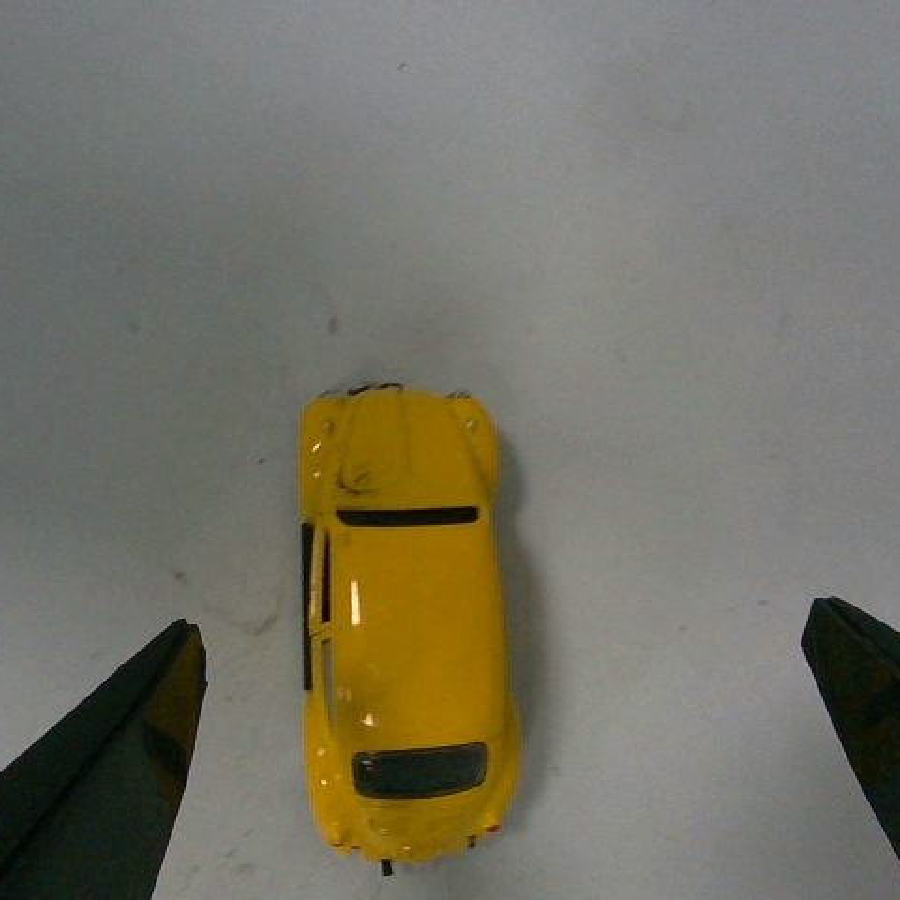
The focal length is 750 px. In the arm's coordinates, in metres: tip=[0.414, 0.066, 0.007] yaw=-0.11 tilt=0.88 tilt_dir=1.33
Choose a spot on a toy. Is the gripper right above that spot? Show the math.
Toy: at (404, 647)
Going straight down, the gripper lands at: (417, 656)
Gap right in the image ≈ -0.003 m
Gap up in the image ≈ 0.002 m
Image right, in the arm's axes = (cos(yaw), sin(yaw)) = (cos(-0.11), sin(-0.11)) = (0.994, -0.110)
Image up, in the arm's axes = (-sin(yaw), cos(yaw)) = (0.110, 0.994)
Move = gap right × image right + gap up × image up = -0.003 × (0.994, -0.110) + 0.002 × (0.110, 0.994) = (-0.003, 0.002) m
Goal = tip + move = (0.414, 0.066) + (-0.003, 0.002) = (0.411, 0.068) m
Distance to move = √((-0.003)² + 0.002²) = 0.004 m
Lined up (within 0.02 m)? 0.004 < 0.02, so yes
